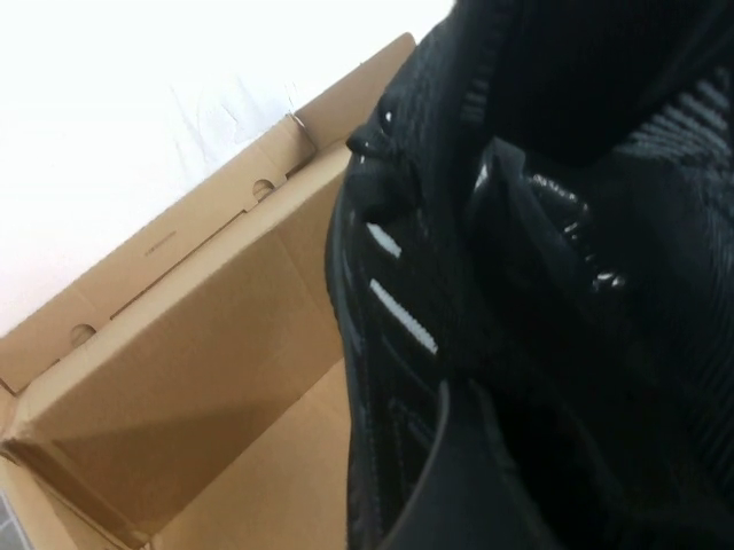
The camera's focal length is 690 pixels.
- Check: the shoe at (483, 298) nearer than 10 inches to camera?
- Yes.
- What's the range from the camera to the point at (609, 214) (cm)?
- 11.9 centimeters.
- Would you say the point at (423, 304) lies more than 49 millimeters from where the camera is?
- Yes.
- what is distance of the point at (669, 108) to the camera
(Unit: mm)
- 110 millimeters.
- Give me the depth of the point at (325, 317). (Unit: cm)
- 43.8 centimeters.
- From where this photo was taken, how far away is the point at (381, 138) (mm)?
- 125 millimeters.
